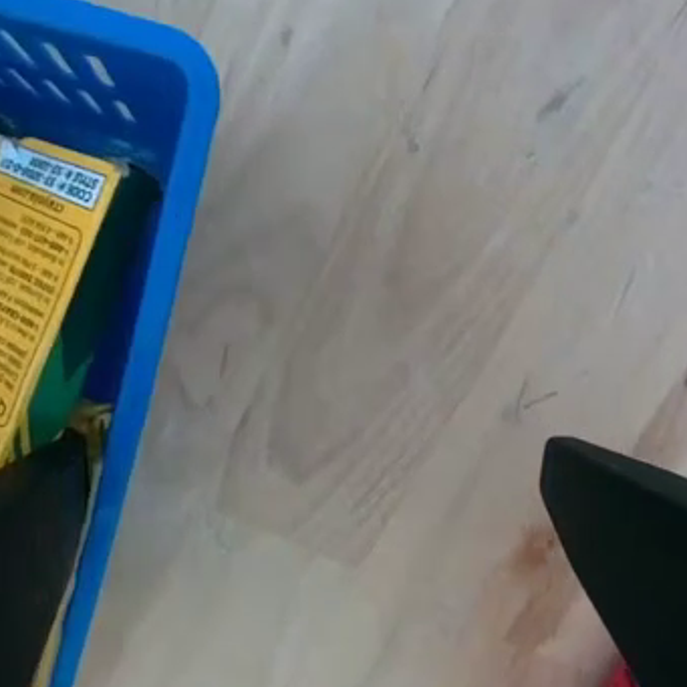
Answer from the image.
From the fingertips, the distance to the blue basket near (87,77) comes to 71 mm.
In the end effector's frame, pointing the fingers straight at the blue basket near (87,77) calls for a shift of 36 mm left and 60 mm up.
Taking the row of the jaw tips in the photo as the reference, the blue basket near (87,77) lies above it.
